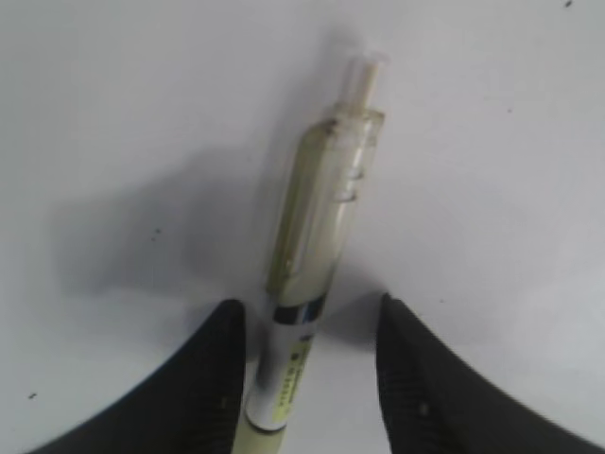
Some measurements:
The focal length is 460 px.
what depth is point 408,115 at
10.1 centimeters
Estimate the camera's range to point 143,145.
10.1 centimeters
Quick one: depth of point 288,344?
11.1 centimeters
Does point 514,346 lie farther from the camera than point 61,122?
Yes
How far do you reckon point 408,115 is from point 545,17?
3.3 centimeters
